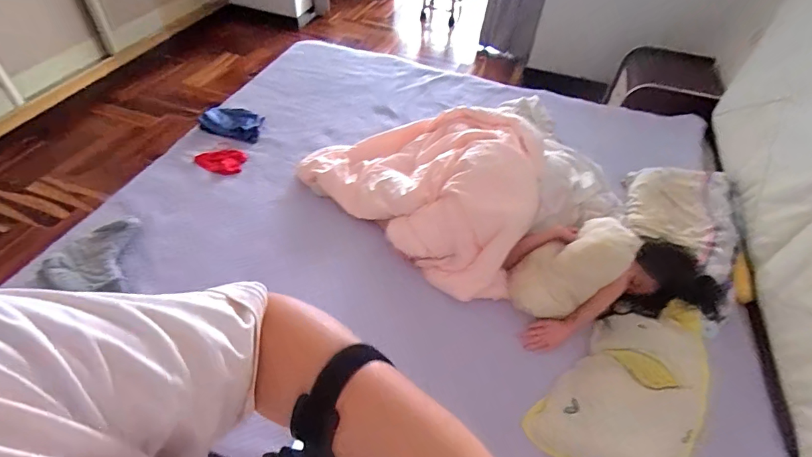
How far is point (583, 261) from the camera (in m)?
1.121
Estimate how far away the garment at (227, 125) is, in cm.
179.6
